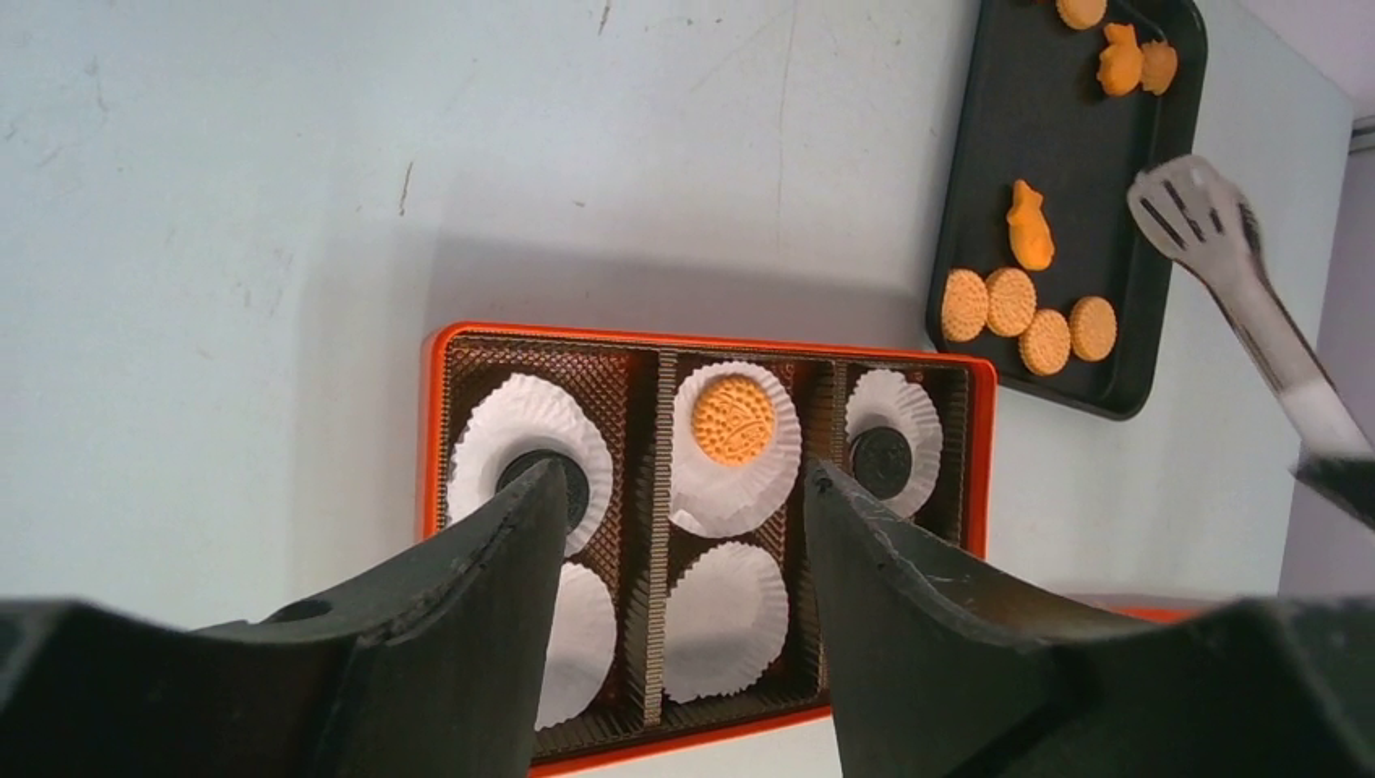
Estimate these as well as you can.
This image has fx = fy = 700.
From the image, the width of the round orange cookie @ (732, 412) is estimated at 4.8 centimetres.
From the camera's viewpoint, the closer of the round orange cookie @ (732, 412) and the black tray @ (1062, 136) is the round orange cookie.
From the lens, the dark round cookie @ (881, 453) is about 43.2 centimetres away.
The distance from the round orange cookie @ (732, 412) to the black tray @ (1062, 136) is 35.5 centimetres.
